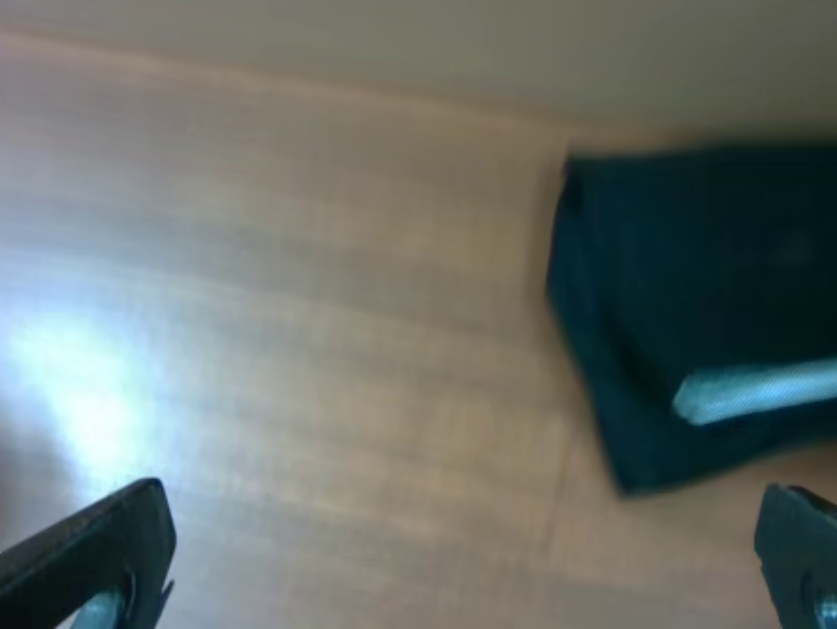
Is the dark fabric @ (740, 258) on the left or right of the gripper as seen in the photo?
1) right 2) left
1) right
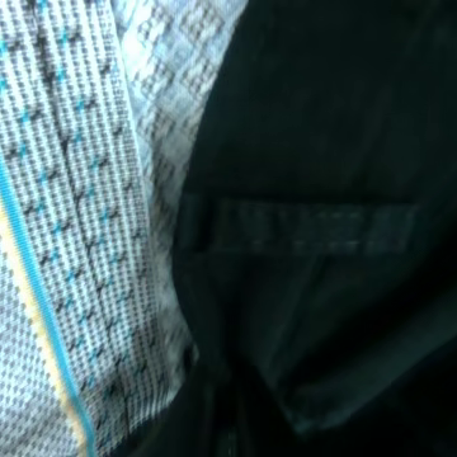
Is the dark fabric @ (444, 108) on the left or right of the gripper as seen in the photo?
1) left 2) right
2) right
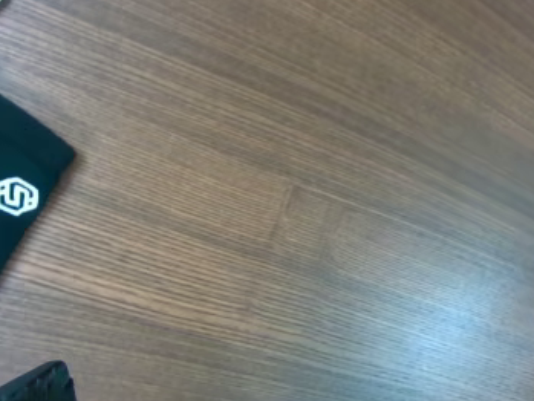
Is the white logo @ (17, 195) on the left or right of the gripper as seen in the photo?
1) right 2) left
2) left
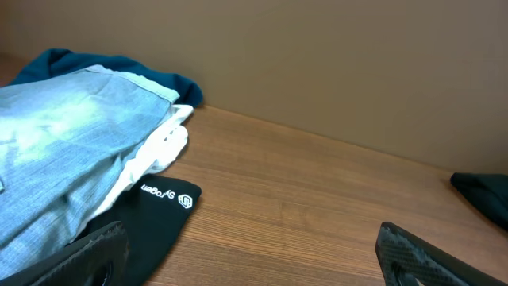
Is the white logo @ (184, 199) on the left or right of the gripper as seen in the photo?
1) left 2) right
1) left
